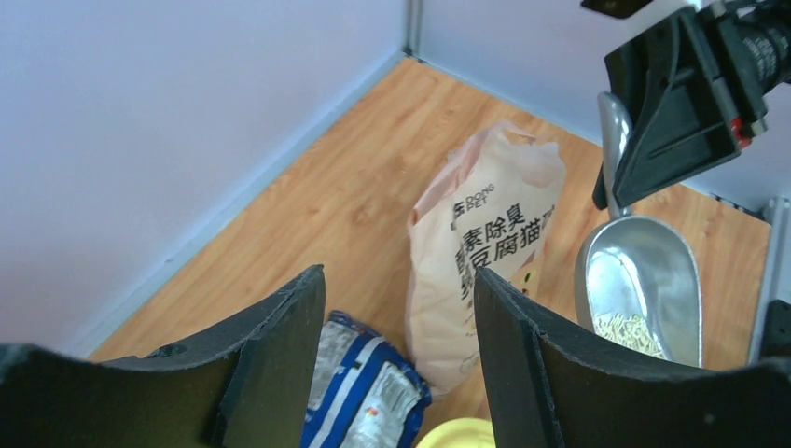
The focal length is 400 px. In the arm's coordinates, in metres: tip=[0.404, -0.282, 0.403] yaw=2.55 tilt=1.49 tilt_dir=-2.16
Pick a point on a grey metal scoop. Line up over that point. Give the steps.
Grey metal scoop: pixel (635, 274)
Going straight down, the gripper lands at: (401, 423)
Gap right in the image: about 0.163 m
Gap up in the image: about 0.062 m
Image right, in the arm's axes = (cos(yaw), sin(yaw)) = (cos(2.55), sin(2.55)) = (-0.830, 0.558)
Image up, in the arm's axes = (-sin(yaw), cos(yaw)) = (-0.558, -0.830)
Move = gap right * image right + gap up * image up = 0.163 * (-0.830, 0.558) + 0.062 * (-0.558, -0.830) = (-0.170, 0.039) m
Goal = tip + move = (0.404, -0.282) + (-0.170, 0.039) = (0.234, -0.243) m
Length of the move = sqrt((-0.170)^2 + 0.039^2) = 0.174 m
Lined up before moving (within 0.02 m)? 0.174 >= 0.02, so no
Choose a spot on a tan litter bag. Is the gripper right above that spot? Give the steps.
Tan litter bag: pixel (484, 207)
Going straight down, the gripper lands at: (401, 423)
Gap right in the image: about 0.072 m
Gap up in the image: about 0.144 m
Image right, in the arm's axes = (cos(yaw), sin(yaw)) = (cos(2.55), sin(2.55)) = (-0.830, 0.558)
Image up, in the arm's axes = (-sin(yaw), cos(yaw)) = (-0.558, -0.830)
Move = gap right * image right + gap up * image up = 0.072 * (-0.830, 0.558) + 0.144 * (-0.558, -0.830) = (-0.140, -0.079) m
Goal = tip + move = (0.404, -0.282) + (-0.140, -0.079) = (0.264, -0.361) m
Length of the move = sqrt((-0.140)^2 + (-0.079)^2) = 0.161 m
Lined up (within 0.02 m)? 0.161 >= 0.02, so no
